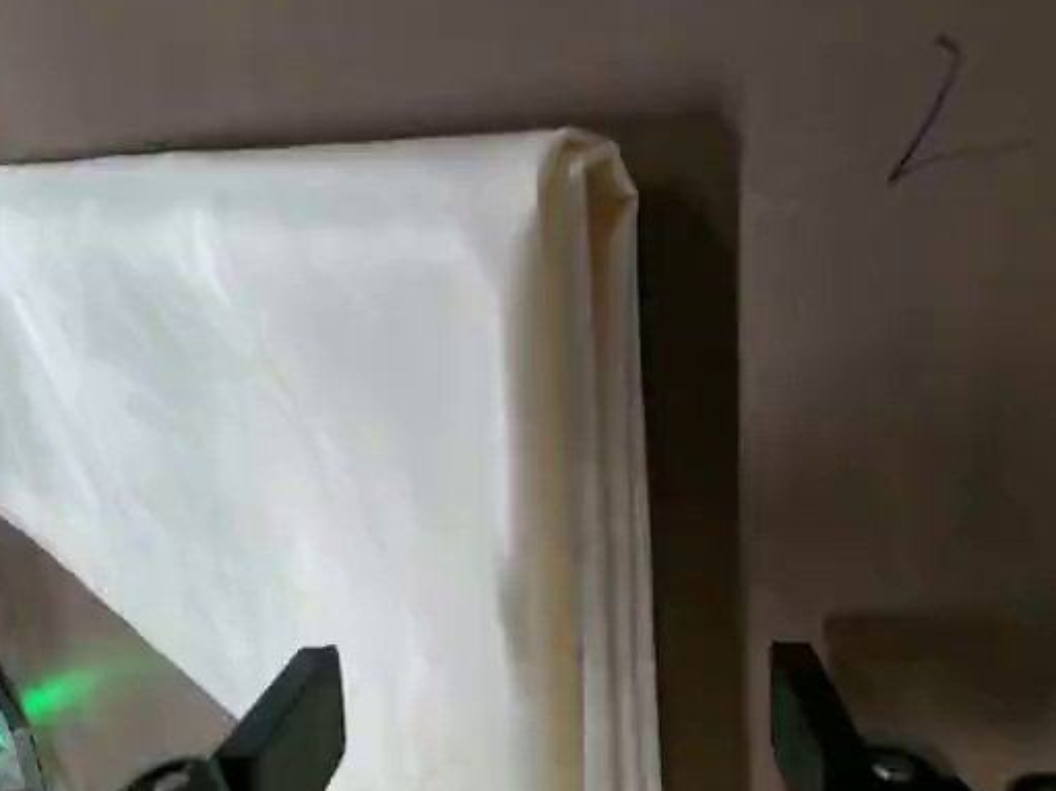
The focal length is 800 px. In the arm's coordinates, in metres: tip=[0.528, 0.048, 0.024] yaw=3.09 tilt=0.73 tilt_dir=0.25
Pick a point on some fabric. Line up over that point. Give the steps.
Fabric: at (306, 393)
Going straight down, the gripper lands at: (562, 655)
Error right in the picture ≈ -0.090 m
Error up in the picture ≈ 0.033 m
Picture right, in the arm's axes = (cos(yaw), sin(yaw)) = (cos(3.09), sin(3.09)) = (-0.999, 0.052)
Picture up, in the arm's axes = (-sin(yaw), cos(yaw)) = (-0.052, -0.999)
Move = error right × picture right + error up × picture up = -0.090 × (-0.999, 0.052) + 0.033 × (-0.052, -0.999) = (0.088, -0.038) m
New position = tip + move = (0.528, 0.048) + (0.088, -0.038) = (0.616, 0.010) m
Distance to move = √(0.088² + (-0.038)²) = 0.096 m
Lined up before moving (within 0.02 m)? 0.096 ≥ 0.02, so no
